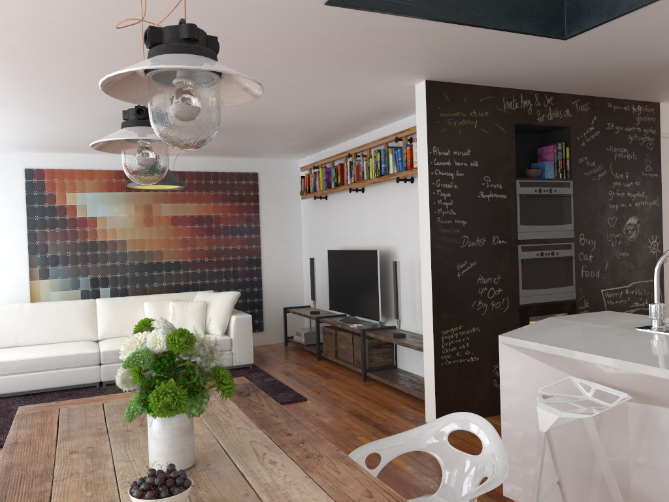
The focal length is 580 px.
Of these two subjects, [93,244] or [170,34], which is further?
[93,244]

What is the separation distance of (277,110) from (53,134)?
2.40 m

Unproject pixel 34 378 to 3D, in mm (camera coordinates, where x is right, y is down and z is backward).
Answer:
(-2805, 1187, -5413)

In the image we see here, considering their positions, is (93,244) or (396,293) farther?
(93,244)

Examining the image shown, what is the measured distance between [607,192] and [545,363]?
9.03 feet

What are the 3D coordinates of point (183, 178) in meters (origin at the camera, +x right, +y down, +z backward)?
(-1.92, -0.92, -7.37)

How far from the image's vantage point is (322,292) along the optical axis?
7.46 meters

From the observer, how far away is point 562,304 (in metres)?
4.67

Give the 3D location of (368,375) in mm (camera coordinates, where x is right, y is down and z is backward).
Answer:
(331, 1200, -5586)

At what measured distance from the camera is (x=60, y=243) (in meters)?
6.79

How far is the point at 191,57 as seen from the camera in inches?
49.5

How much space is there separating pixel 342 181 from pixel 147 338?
4889 millimetres

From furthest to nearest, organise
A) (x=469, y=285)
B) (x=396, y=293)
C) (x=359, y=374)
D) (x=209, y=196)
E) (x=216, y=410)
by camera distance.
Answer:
(x=209, y=196) > (x=359, y=374) > (x=396, y=293) > (x=469, y=285) > (x=216, y=410)

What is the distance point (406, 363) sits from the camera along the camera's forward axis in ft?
18.4

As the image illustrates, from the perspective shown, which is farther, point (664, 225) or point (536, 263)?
point (664, 225)

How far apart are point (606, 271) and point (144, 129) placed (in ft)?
13.7

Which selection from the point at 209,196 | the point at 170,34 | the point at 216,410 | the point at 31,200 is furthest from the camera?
the point at 209,196

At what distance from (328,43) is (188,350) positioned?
227 cm

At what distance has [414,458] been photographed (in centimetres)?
362

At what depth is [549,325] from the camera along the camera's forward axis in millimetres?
3049

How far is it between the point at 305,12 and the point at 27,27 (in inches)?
55.5

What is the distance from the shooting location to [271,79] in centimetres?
400

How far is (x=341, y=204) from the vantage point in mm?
6825
